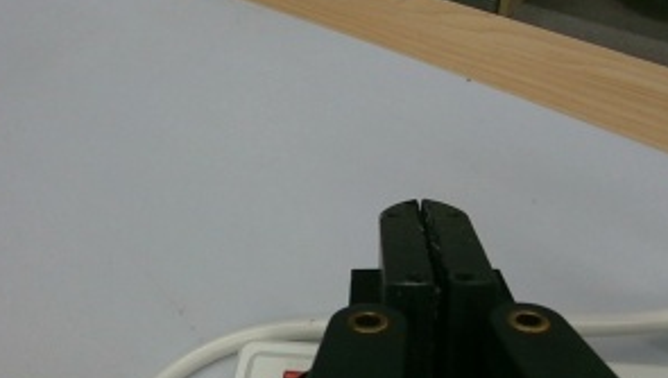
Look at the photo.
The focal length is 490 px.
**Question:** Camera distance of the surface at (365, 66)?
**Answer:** 26.6 cm

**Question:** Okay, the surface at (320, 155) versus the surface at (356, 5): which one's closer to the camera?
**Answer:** The surface at (320, 155)

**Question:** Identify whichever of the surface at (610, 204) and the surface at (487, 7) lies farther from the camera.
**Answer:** The surface at (487, 7)

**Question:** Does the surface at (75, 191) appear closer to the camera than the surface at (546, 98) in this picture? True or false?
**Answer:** True

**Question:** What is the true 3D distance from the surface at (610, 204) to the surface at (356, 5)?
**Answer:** 22.5 cm

